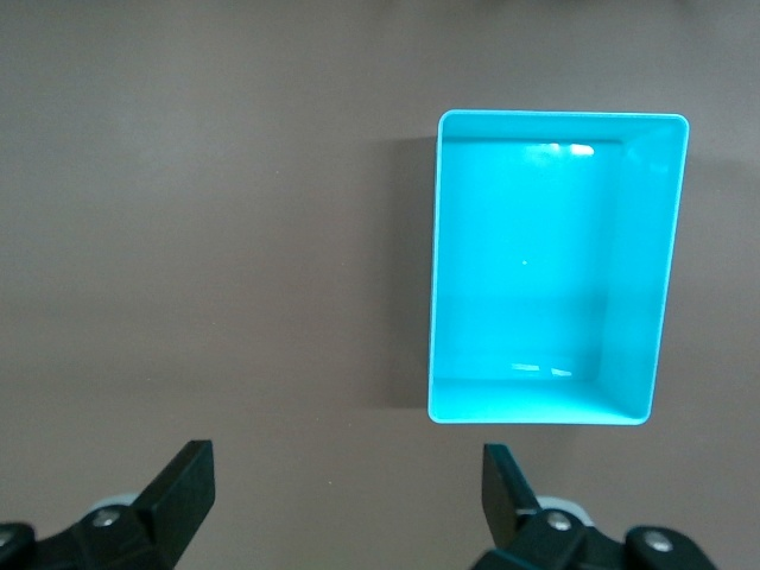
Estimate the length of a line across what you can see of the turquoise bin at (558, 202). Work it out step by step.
True span ≈ 24.8 cm
Opposite edges: (433, 264), (668, 272)
Span in the image = √((668 - 433)² + (272 - 264)²) = 235 px
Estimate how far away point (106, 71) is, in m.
0.521
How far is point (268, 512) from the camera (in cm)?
62.5
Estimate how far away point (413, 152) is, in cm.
53.6
